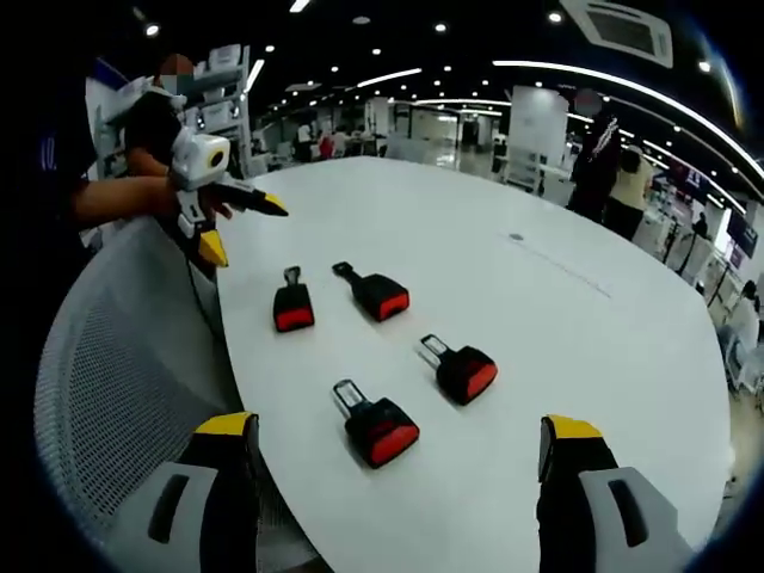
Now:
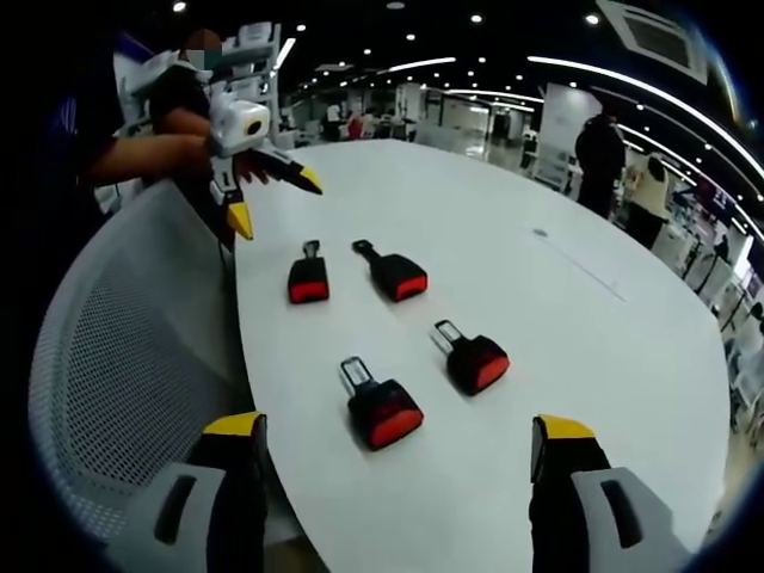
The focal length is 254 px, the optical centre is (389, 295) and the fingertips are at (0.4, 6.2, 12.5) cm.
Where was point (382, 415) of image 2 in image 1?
[379, 433]
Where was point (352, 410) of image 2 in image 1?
[350, 431]
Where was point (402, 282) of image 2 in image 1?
[385, 301]
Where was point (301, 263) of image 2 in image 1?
[284, 291]
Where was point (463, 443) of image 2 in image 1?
[460, 452]
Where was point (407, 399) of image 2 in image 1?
[402, 415]
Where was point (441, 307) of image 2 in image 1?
[425, 322]
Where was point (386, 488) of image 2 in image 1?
[390, 503]
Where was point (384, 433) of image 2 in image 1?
[384, 451]
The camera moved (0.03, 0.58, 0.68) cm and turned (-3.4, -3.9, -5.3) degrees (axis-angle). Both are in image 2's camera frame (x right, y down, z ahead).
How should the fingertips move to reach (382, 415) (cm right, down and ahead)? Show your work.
Same point in image 1: (379, 433)
Lens distortion: too large to triangulate
Estimated depth ≈ 18.1 cm
Right of the camera ≈ -0.6 cm
Down from the camera ≈ 9.3 cm
From the fingertips = (right, down, depth) − fingertips = (-0.6, 9.3, 18.1) − (0.4, 6.2, 12.5) = (-1.0, 3.1, 5.6) cm
Between the fingers? no
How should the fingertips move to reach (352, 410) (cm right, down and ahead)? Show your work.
Same point in image 1: (350, 431)
Lens distortion: too large to triangulate
Estimated depth ≈ 19.6 cm
Right of the camera ≈ -3.1 cm
Down from the camera ≈ 9.6 cm
From the fingertips = (right, down, depth) − fingertips = (-3.1, 9.6, 19.6) − (0.4, 6.2, 12.5) = (-3.5, 3.4, 7.1) cm
Between the fingers? no
